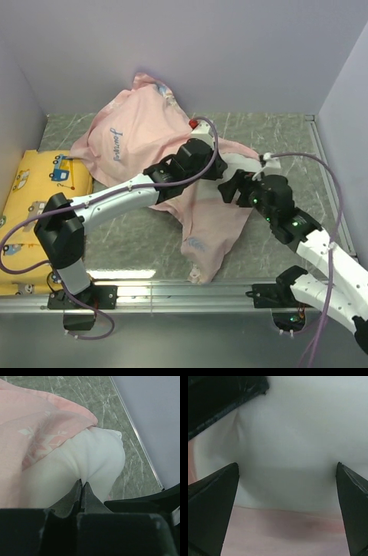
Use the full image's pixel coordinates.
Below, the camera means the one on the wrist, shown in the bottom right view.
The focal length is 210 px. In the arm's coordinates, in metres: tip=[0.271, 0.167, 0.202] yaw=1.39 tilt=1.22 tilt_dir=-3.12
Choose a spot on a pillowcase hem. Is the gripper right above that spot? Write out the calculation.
Pillowcase hem: pixel (294, 544)
Where the gripper would land: (290, 470)
Gap right in the image ≈ -0.018 m
Gap up in the image ≈ -0.058 m
Image right, in the arm's axes = (cos(yaw), sin(yaw)) = (cos(1.39), sin(1.39)) = (0.180, 0.984)
Image up, in the arm's axes = (-sin(yaw), cos(yaw)) = (-0.984, 0.180)
Move = gap right × image right + gap up × image up = -0.018 × (0.180, 0.984) + (-0.058) × (-0.984, 0.180) = (0.054, -0.028) m
New position = tip + move = (0.271, 0.167) + (0.054, -0.028) = (0.325, 0.139) m
Length of the move = √(0.054² + (-0.028)²) = 0.061 m
Lined up (within 0.02 m)? 0.061 ≥ 0.02, so no
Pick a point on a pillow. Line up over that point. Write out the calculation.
Pillow: pixel (331, 397)
Where the gripper would land: (290, 470)
Gap right in the image ≈ 0.039 m
Gap up in the image ≈ 0.045 m
Image right, in the arm's axes = (cos(yaw), sin(yaw)) = (cos(1.39), sin(1.39)) = (0.180, 0.984)
Image up, in the arm's axes = (-sin(yaw), cos(yaw)) = (-0.984, 0.180)
Move = gap right × image right + gap up × image up = 0.039 × (0.180, 0.984) + 0.045 × (-0.984, 0.180) = (-0.037, 0.046) m
New position = tip + move = (0.271, 0.167) + (-0.037, 0.046) = (0.234, 0.213) m
Length of the move = √((-0.037)² + 0.046²) = 0.059 m
Lined up before the move (within 0.02 m)? 0.059 ≥ 0.02, so no
